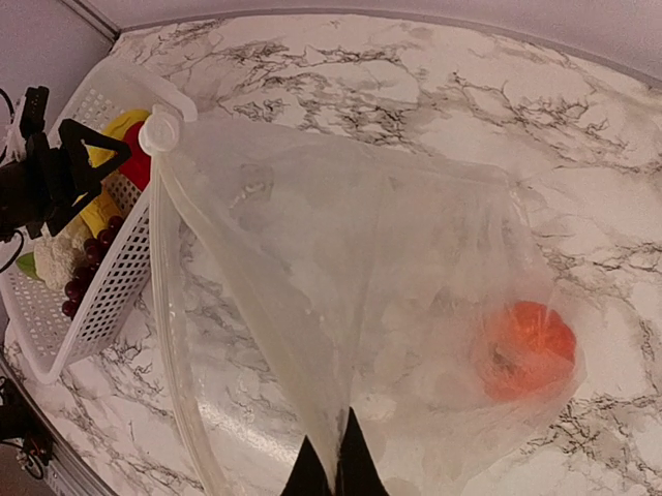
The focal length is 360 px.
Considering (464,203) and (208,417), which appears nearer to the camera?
(464,203)

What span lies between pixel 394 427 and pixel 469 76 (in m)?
0.350

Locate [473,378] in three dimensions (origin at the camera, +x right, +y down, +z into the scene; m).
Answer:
(0.131, 0.116, 0.277)

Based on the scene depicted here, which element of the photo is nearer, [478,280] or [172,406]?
[478,280]

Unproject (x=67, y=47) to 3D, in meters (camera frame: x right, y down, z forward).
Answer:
(-0.526, -0.410, 0.526)

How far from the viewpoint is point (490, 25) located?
0.331 meters

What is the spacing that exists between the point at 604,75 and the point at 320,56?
13.00 inches

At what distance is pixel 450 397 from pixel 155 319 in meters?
0.323

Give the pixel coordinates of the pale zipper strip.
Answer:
(171, 342)

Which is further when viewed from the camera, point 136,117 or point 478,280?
point 136,117

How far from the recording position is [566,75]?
286 mm

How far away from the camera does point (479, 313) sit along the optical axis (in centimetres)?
28.1

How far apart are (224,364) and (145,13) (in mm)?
637

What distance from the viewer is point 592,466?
212 mm

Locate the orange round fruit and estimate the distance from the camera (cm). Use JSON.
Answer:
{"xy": [522, 348], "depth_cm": 25.9}

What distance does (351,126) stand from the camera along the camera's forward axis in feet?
1.145

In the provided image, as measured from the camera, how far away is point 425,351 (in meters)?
0.293

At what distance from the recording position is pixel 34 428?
0.416 m

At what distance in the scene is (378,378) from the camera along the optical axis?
0.298 m
